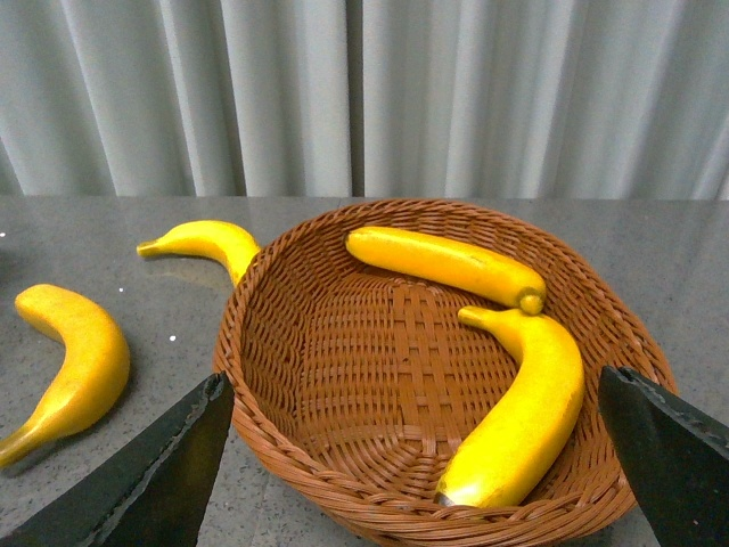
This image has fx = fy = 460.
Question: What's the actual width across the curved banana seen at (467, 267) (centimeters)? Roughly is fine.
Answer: approximately 4 cm

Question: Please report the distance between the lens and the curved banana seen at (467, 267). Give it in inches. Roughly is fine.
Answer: approximately 15 in

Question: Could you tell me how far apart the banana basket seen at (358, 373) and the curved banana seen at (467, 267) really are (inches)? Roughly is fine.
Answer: approximately 5 in

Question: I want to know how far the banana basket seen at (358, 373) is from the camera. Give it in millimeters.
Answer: approximately 315 mm

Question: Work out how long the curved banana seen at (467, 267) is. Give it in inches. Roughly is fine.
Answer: approximately 7 in

